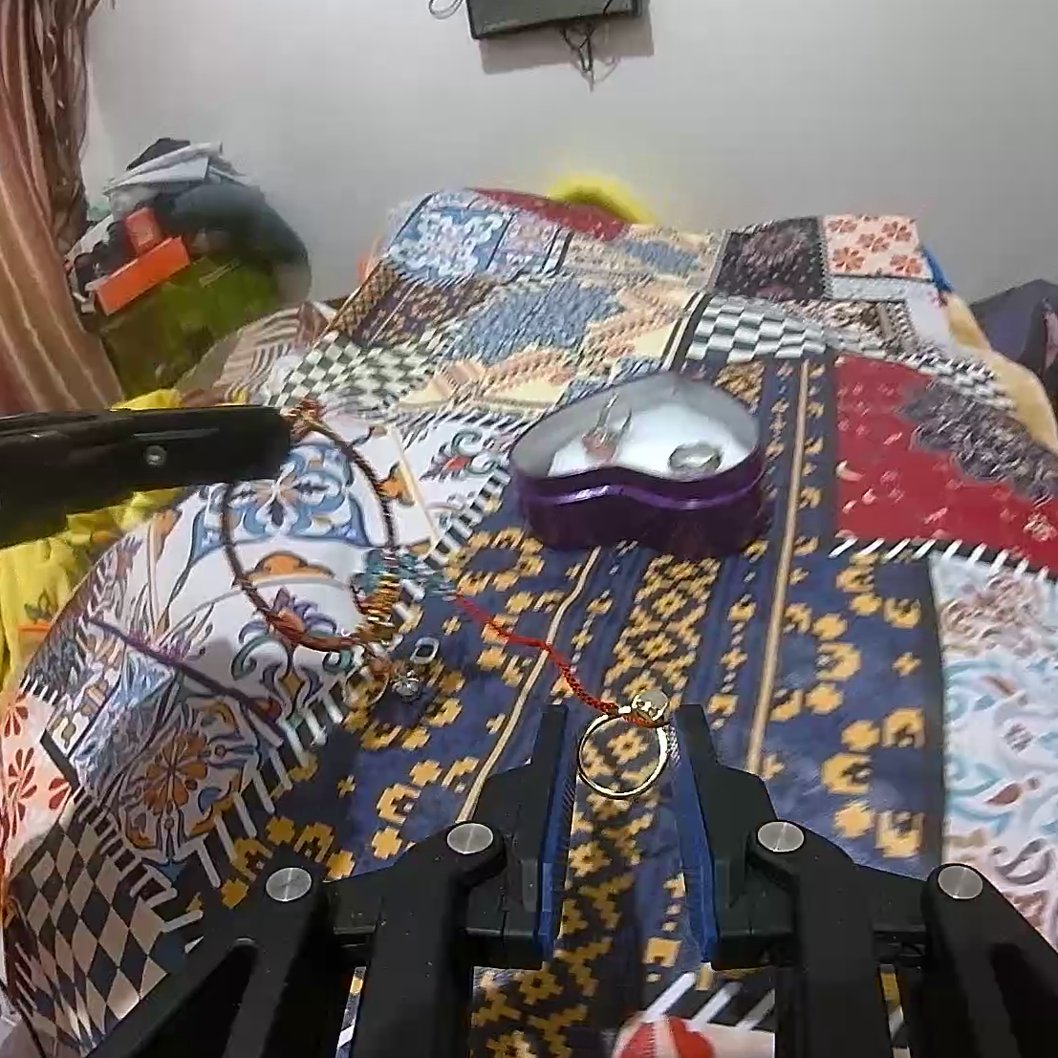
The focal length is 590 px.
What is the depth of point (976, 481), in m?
0.217
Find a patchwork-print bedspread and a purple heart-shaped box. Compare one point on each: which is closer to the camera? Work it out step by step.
Patchwork-print bedspread: pixel (947, 658), depth ≈ 15.2 cm
Purple heart-shaped box: pixel (575, 503), depth ≈ 21.3 cm
Compare the depths: 15.2 < 21.3
Closer: patchwork-print bedspread
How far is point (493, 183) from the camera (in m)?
1.242
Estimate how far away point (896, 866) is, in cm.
11.7
